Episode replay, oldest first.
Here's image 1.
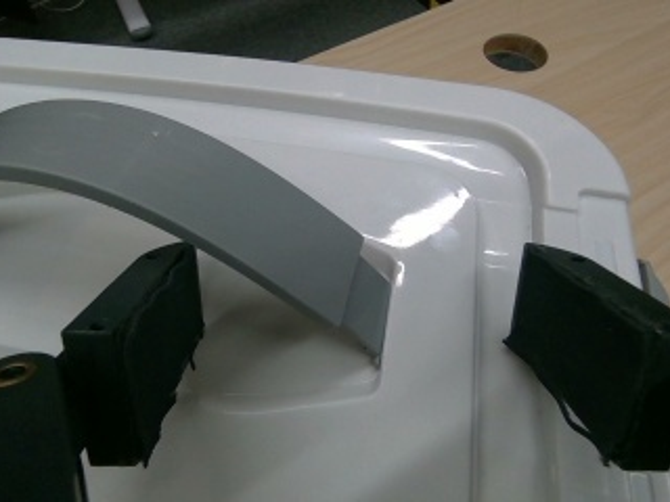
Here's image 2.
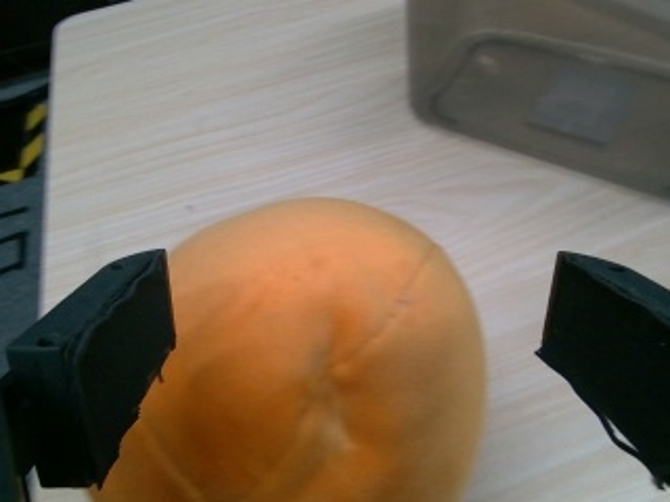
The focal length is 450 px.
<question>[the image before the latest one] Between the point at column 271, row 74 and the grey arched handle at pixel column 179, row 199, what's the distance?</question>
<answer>About 127 millimetres apart.</answer>
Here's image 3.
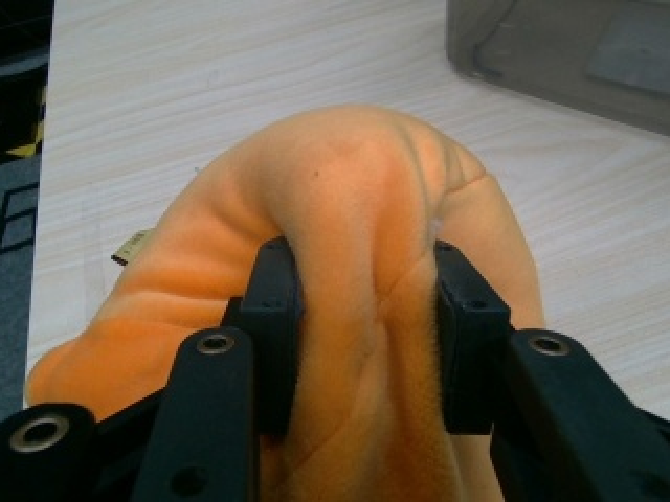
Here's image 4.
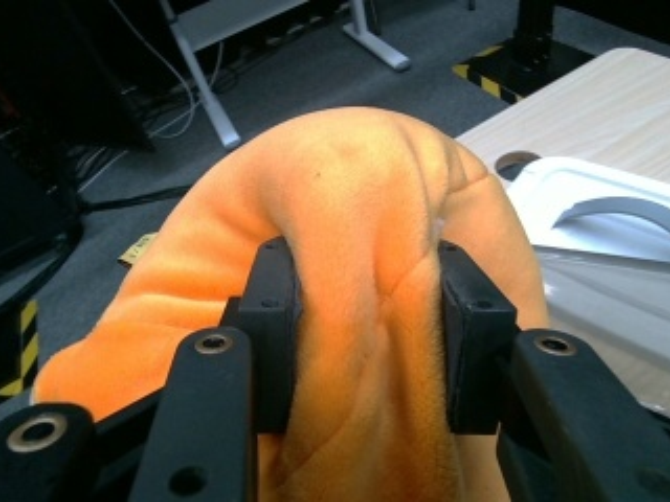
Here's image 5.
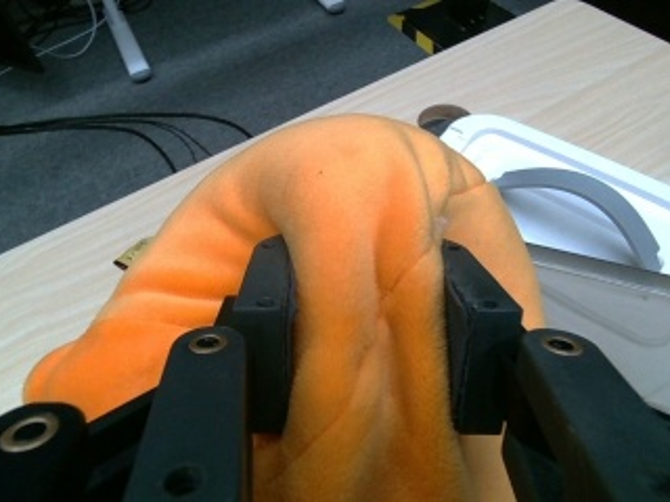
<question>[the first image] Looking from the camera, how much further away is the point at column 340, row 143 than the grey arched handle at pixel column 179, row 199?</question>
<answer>The point at column 340, row 143 sits 102 millimetres further back.</answer>
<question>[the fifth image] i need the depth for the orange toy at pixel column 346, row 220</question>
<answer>Estimated at 91 millimetres.</answer>
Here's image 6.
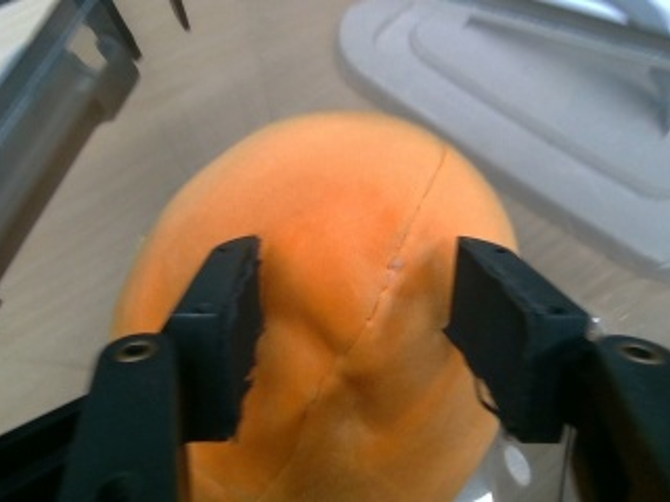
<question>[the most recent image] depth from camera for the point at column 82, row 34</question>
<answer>The point at column 82, row 34 sits about 112 millimetres away.</answer>
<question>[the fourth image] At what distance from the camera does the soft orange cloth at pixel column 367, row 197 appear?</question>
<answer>Estimated at 92 millimetres.</answer>
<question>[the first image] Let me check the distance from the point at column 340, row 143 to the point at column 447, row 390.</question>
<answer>Roughly 108 millimetres in a straight line.</answer>
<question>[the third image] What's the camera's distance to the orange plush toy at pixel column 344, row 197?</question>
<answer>It's roughly 90 millimetres from the lens.</answer>
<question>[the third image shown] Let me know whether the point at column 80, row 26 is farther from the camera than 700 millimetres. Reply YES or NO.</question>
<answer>NO</answer>
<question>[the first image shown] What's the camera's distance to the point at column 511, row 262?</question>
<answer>155 millimetres.</answer>
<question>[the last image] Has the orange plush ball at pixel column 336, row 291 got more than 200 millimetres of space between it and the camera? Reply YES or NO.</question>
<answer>NO</answer>
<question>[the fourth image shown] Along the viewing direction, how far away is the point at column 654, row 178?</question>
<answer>The camera is 440 millimetres from the point at column 654, row 178.</answer>
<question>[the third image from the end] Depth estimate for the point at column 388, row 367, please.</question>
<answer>Looks like 89 millimetres.</answer>
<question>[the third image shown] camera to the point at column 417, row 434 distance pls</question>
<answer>Maybe 84 millimetres.</answer>
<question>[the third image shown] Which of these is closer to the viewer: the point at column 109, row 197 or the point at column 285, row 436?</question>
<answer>Pretty sure it's the point at column 285, row 436.</answer>
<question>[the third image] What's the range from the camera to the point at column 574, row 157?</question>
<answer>Close to 230 millimetres.</answer>
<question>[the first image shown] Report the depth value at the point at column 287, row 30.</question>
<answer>It's 1426 millimetres away.</answer>
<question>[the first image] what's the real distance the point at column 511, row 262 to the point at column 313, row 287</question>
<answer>I'd say 87 millimetres.</answer>
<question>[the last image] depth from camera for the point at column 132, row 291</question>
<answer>Its depth is about 108 millimetres.</answer>
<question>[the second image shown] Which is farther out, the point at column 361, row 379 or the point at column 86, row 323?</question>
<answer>The point at column 361, row 379 lies farther out.</answer>
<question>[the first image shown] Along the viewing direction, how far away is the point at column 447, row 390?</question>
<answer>Close to 119 millimetres.</answer>
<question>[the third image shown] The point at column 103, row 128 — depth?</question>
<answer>Its depth is about 273 millimetres.</answer>
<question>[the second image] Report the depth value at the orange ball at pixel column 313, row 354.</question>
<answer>Its depth is about 114 millimetres.</answer>
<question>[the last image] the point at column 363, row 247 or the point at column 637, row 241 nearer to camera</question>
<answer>The point at column 363, row 247, it seems.</answer>
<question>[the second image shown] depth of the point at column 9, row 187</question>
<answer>Close to 1204 millimetres.</answer>
